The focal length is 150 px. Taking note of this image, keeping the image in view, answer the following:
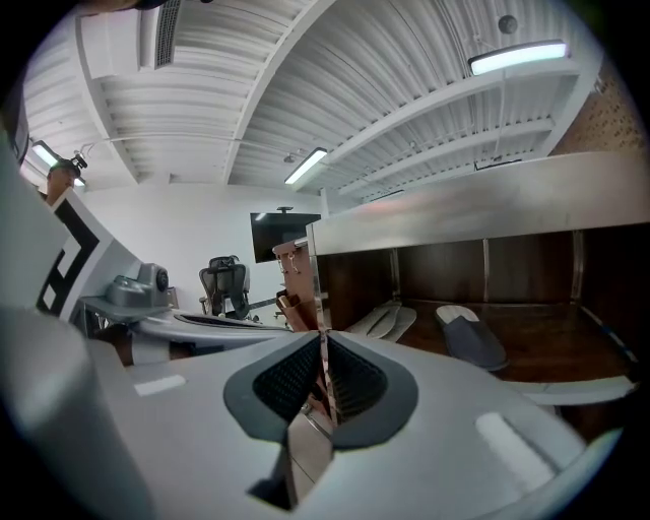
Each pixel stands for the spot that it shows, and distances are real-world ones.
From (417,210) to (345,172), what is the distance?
384.8cm

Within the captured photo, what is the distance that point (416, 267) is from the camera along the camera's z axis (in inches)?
22.40

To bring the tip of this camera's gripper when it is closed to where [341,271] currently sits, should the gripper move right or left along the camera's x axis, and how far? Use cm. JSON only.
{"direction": "right", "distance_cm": 6.1}

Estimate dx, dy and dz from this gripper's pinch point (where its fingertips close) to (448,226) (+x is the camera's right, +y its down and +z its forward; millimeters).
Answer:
(159, -89, 46)

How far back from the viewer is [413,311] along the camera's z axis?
44.2cm

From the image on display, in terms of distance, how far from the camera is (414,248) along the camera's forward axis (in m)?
0.568

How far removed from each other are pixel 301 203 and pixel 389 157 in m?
2.411

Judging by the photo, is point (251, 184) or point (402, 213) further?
point (251, 184)

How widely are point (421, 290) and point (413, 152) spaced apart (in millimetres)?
3605

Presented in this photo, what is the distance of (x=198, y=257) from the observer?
233.6 centimetres

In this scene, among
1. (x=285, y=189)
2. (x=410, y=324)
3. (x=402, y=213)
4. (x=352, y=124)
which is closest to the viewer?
(x=402, y=213)

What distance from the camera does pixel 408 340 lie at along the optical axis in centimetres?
31.3

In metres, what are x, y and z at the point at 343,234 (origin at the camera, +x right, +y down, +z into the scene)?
(0.040, -0.043, 0.284)

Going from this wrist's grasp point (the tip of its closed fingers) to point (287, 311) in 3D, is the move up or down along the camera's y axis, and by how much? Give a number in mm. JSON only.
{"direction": "down", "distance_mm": 110}

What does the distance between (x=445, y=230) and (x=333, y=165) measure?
3.488 meters

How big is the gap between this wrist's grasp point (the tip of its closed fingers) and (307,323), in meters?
0.342

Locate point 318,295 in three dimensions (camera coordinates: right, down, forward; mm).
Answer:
(-10, 93, 366)

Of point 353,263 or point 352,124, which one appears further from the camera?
point 352,124

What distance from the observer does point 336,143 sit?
2355mm

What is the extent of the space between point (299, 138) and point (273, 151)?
52.9 cm

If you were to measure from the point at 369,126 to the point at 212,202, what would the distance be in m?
3.120

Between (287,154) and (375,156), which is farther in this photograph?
(375,156)

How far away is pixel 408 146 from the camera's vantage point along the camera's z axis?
2.473 meters

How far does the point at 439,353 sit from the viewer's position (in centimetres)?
23.7

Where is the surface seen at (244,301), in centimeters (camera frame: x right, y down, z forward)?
(-96.6, 54.6, 172.7)

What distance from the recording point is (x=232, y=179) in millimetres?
2769

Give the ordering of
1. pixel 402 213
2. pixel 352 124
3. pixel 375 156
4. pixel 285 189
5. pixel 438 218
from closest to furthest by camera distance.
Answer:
1. pixel 438 218
2. pixel 402 213
3. pixel 352 124
4. pixel 375 156
5. pixel 285 189
